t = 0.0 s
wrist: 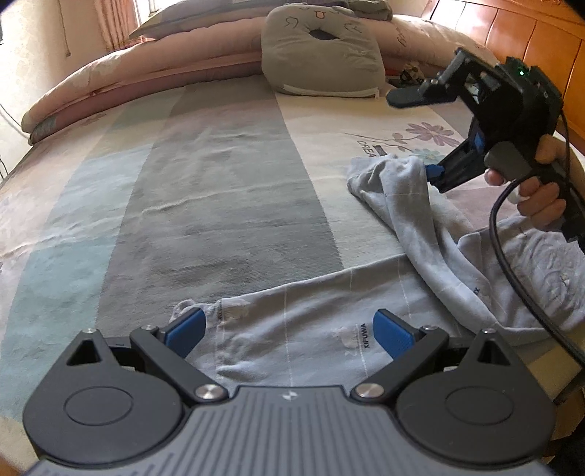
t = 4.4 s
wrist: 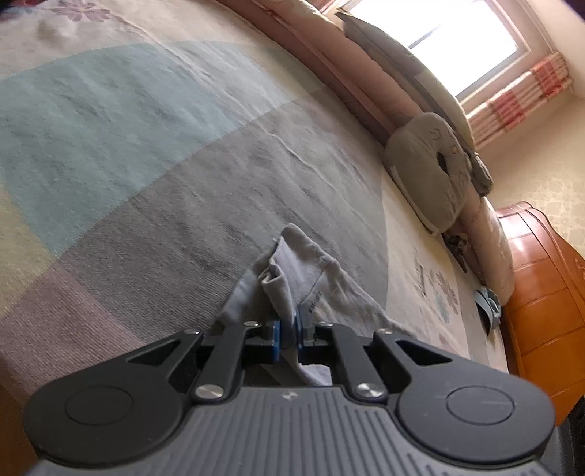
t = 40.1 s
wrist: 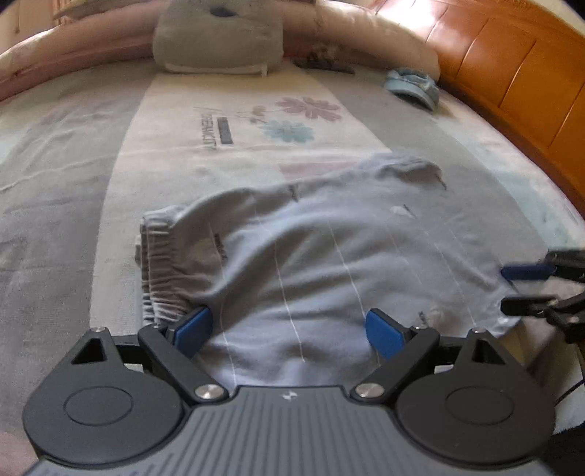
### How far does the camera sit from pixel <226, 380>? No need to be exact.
12 centimetres

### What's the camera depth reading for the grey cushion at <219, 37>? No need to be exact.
44 centimetres

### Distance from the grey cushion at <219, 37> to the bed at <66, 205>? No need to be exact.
48 centimetres

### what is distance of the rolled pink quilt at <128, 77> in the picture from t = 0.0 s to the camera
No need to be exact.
61 centimetres

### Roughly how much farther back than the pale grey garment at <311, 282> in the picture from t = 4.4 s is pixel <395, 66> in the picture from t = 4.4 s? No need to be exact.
54 centimetres

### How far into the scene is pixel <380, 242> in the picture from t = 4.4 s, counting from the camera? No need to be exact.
35 centimetres

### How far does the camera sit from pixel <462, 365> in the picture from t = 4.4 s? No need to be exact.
6 centimetres

